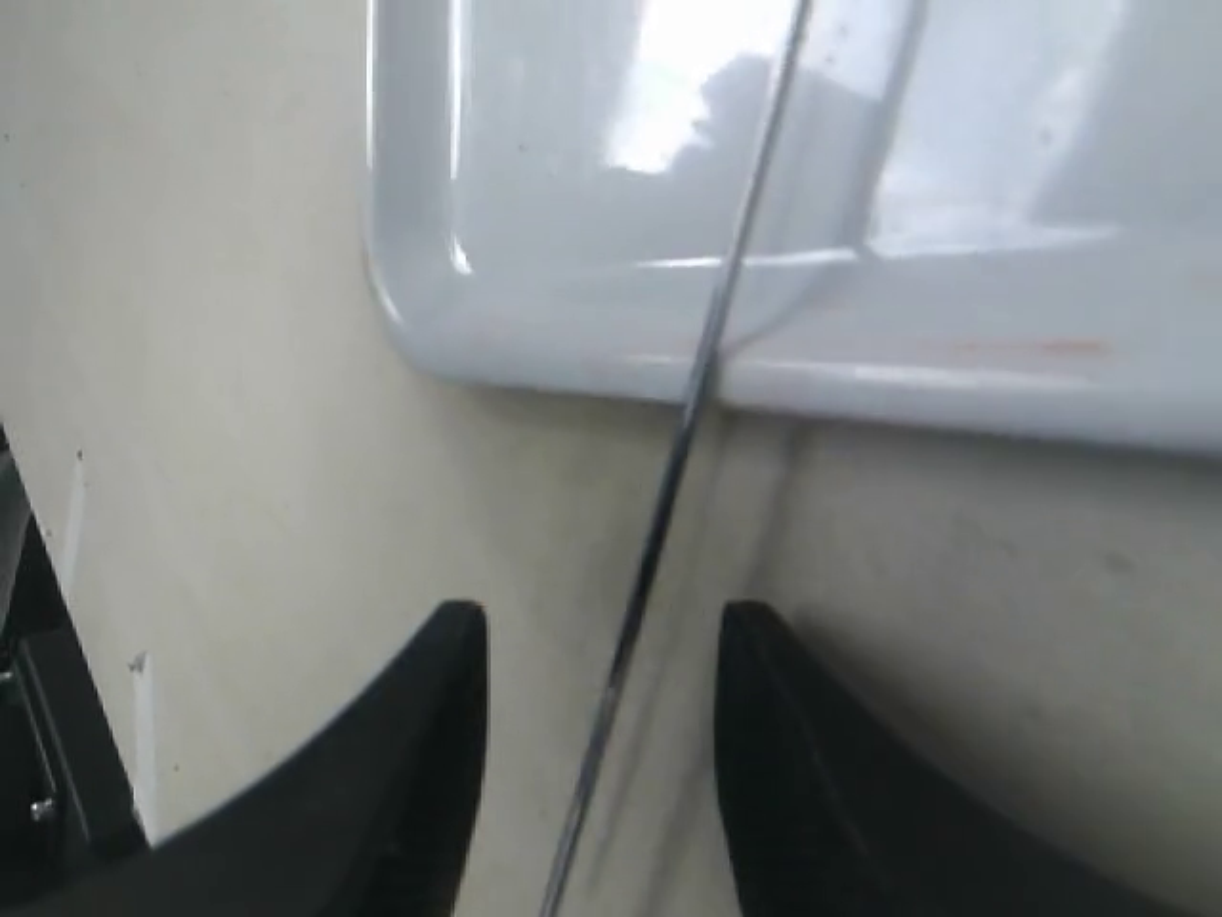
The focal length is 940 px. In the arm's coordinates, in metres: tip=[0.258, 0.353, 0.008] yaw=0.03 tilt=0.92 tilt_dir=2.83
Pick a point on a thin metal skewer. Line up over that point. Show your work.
Thin metal skewer: pixel (701, 377)
Spot straight below the gripper: (717, 638)
Error right in the picture ≈ 0.001 m
Error up in the picture ≈ 0.037 m
Picture right, in the arm's axes = (cos(yaw), sin(yaw)) = (cos(0.03), sin(0.03)) = (1.000, 0.030)
Picture up, in the arm's axes = (-sin(yaw), cos(yaw)) = (-0.030, 1.000)
Move = error right × picture right + error up × picture up = 0.001 × (1.000, 0.030) + 0.037 × (-0.030, 1.000) = (0.000, 0.037) m
New position = tip + move = (0.258, 0.353) + (0.000, 0.037) = (0.258, 0.390) m
Length of the move = √(0.000² + 0.037²) = 0.037 m
Lined up to begin with (within 0.02 m)? 0.037 ≥ 0.02, so no
